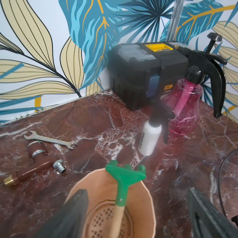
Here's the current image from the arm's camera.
For this image, determine the depth of the silver wrench located at (50, 140). Use metres.
=> about 0.420 m
What's the distance from my viewpoint to the spot at (185, 190) (metres)?
=> about 0.339 m
Which of the spot at (234, 28) and the dark-green rake located at (124, 175) is at the greater distance from the camera?
=> the spot at (234, 28)
Is the spot at (123, 199) nearer than 0.4 m to the camera or not?
=> yes
I'd like to know which is nearer the camera: the spot at (153, 163) or the spot at (226, 19).
=> the spot at (153, 163)
What depth does the camera see the spot at (194, 111) at (metres)?
=> about 0.391 m
Work out how far the spot at (162, 180) is from the camera's viewpoint. Use metres.
=> about 0.355 m
Distance of the dark-green rake located at (124, 175) relative to the silver wrench located at (50, 140) (metres)?
=> about 0.281 m
